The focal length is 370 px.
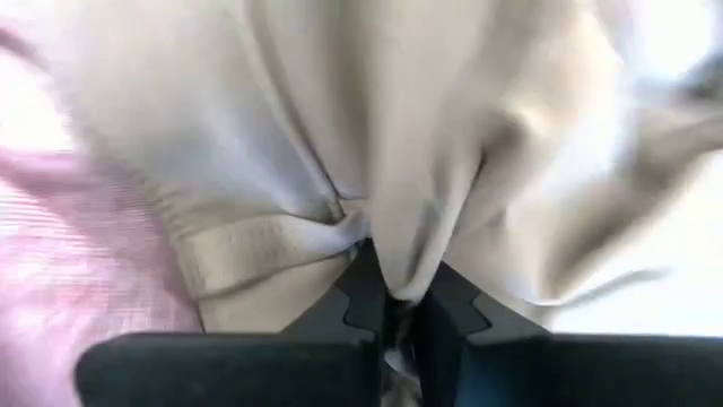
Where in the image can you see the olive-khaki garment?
(402, 266)

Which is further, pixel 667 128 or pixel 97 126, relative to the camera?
pixel 667 128

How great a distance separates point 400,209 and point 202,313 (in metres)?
0.06

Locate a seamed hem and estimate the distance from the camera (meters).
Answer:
(266, 249), 0.102 meters

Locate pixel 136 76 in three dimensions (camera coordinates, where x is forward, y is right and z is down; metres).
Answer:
(0.088, -0.055, -0.031)

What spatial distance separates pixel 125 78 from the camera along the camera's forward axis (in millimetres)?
88

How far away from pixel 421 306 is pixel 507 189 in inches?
1.76

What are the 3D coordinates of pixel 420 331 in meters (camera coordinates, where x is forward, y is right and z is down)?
(0.087, 0.014, 0.030)

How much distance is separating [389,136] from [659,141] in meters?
0.10

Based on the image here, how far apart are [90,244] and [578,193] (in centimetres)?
14.3

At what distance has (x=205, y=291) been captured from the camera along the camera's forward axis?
0.336 feet

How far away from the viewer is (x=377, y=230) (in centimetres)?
9.2

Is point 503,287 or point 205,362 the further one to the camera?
point 503,287

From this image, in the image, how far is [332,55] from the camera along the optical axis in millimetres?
97

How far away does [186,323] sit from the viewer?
0.10m

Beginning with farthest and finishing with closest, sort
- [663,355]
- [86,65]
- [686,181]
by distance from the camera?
[686,181] → [86,65] → [663,355]

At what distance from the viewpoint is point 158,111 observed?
0.09m

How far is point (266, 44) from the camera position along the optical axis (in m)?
0.09

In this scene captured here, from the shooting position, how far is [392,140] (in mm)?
98
